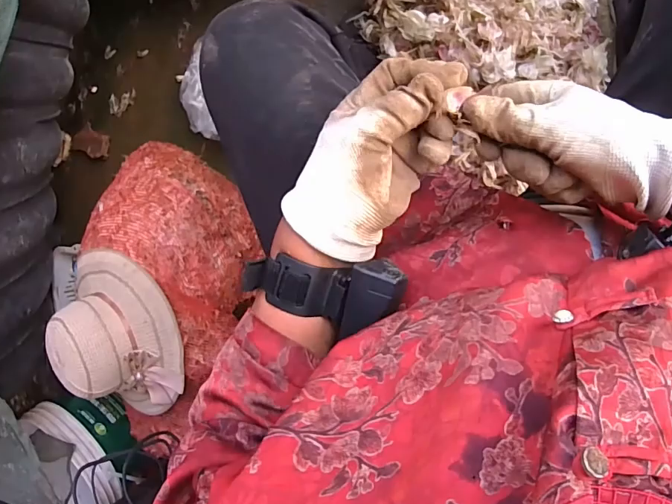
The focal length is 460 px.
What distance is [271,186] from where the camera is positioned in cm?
37.9

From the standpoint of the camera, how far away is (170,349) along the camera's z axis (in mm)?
716

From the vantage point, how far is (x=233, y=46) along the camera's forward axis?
343 mm

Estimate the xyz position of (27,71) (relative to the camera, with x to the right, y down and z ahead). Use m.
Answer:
(-0.537, -0.292, 0.601)

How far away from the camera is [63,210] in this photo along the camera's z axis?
42.66 inches

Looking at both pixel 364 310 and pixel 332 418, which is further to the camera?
pixel 364 310

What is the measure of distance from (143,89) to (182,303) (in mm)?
513

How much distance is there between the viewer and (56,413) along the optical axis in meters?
0.819

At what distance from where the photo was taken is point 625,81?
1.013 ft

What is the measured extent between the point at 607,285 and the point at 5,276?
34.01 inches

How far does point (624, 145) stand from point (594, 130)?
0.74 inches

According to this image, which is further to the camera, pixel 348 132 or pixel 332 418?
pixel 348 132

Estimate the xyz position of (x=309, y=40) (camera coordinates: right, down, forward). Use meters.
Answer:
(-0.028, -0.181, 0.368)

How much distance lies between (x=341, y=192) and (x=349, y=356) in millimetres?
99

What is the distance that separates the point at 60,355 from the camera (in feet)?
2.077

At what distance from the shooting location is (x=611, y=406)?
14.2 centimetres

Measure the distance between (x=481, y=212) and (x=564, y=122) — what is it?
4.73 inches

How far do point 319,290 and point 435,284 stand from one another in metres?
0.083

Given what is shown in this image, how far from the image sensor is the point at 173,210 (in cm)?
74.3

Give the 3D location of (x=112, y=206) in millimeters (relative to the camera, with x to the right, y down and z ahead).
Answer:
(-408, -80, 756)
